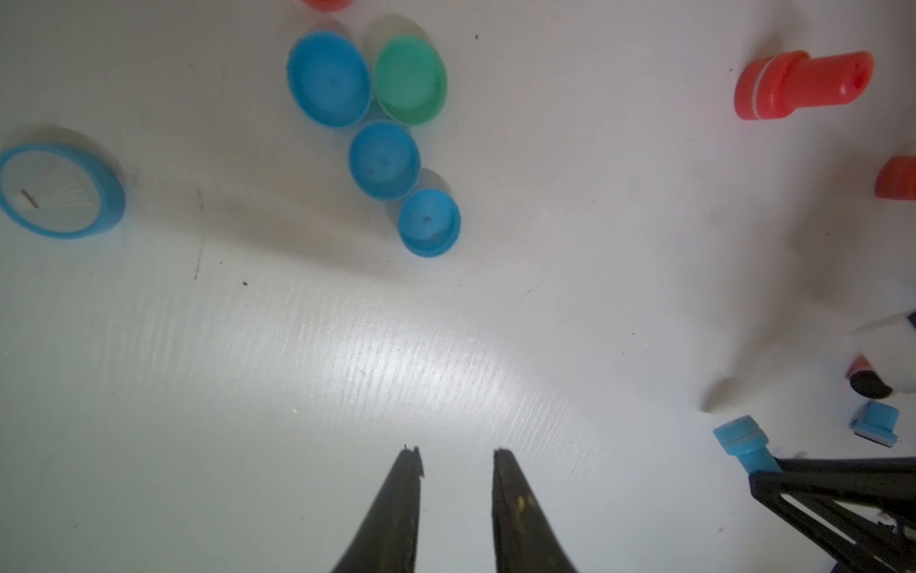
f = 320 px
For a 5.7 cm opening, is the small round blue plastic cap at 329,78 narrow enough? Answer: yes
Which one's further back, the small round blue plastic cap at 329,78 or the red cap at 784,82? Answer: the red cap
